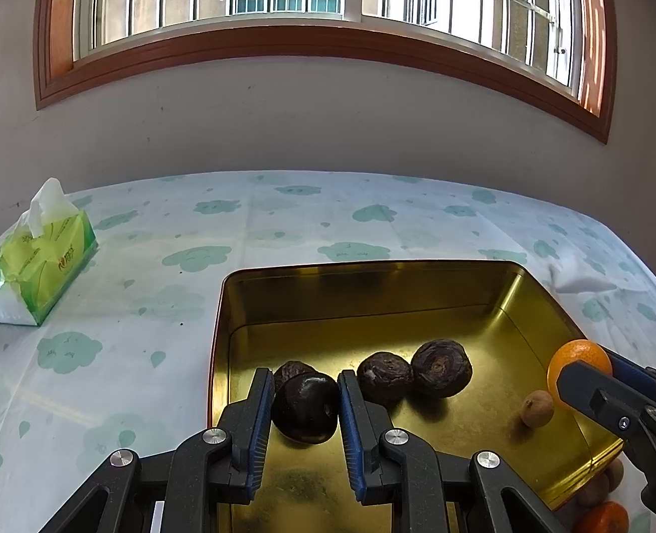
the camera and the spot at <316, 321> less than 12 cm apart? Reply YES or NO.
NO
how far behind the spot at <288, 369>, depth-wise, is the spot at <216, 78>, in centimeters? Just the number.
35
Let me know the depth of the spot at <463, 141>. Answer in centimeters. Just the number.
61
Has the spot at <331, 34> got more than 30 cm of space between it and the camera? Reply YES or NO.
YES
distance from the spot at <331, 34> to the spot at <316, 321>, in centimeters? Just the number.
55
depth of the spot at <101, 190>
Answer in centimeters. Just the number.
44
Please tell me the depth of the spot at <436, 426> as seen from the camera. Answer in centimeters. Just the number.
16
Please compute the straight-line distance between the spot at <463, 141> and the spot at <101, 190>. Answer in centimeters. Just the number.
75
